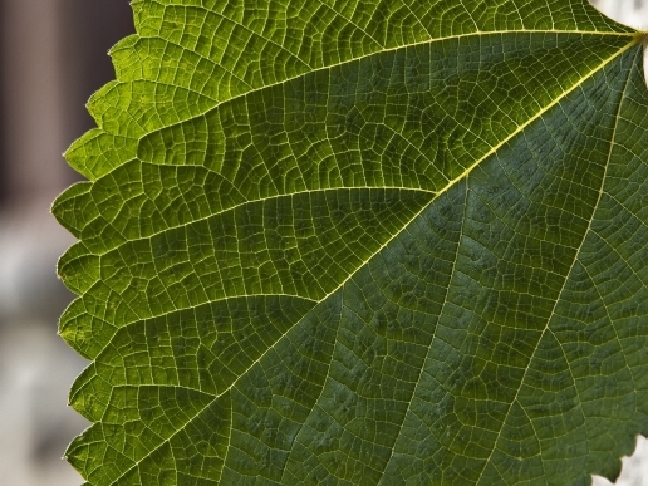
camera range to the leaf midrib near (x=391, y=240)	21.0 centimetres
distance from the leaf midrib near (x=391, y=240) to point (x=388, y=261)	0.3 centimetres
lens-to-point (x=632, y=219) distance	20.6 centimetres
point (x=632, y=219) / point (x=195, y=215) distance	5.3 centimetres
